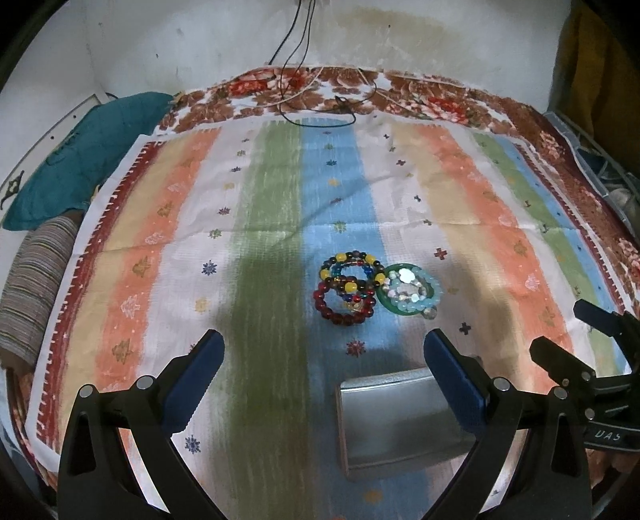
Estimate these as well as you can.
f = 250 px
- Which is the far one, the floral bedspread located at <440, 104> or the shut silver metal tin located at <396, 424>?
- the floral bedspread
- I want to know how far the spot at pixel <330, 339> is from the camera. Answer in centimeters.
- ~26.8 cm
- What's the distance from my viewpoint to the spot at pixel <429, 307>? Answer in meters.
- ~0.269 m
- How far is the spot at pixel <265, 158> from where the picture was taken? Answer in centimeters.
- ~46.2 cm
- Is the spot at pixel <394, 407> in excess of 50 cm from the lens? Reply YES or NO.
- NO
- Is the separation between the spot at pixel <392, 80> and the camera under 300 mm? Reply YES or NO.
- NO
